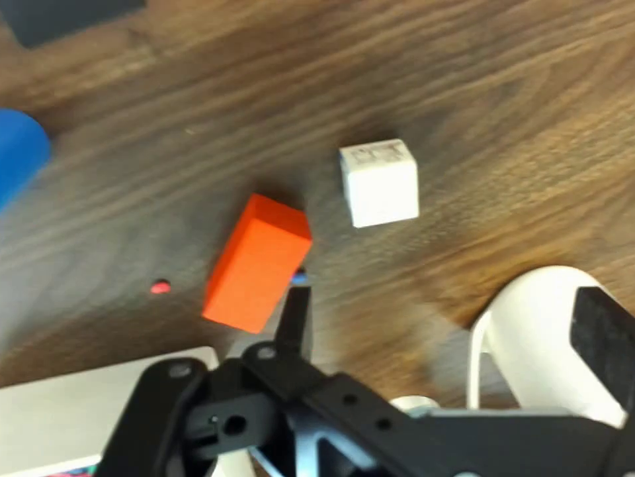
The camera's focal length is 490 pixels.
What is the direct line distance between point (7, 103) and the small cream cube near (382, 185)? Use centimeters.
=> The estimated distance from the small cream cube near (382, 185) to point (7, 103) is 15.9 centimeters.
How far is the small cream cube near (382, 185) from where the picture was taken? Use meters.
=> The distance from the camera to the small cream cube near (382, 185) is 0.219 meters.
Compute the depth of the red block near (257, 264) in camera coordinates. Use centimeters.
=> Looking through the camera, the red block near (257, 264) is about 23.1 centimeters away.
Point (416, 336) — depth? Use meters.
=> The distance between the lens and point (416, 336) is 0.313 meters.
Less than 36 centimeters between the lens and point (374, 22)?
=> Yes
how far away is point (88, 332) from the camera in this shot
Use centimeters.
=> In this image, the depth of point (88, 332) is roughly 27.7 centimeters.
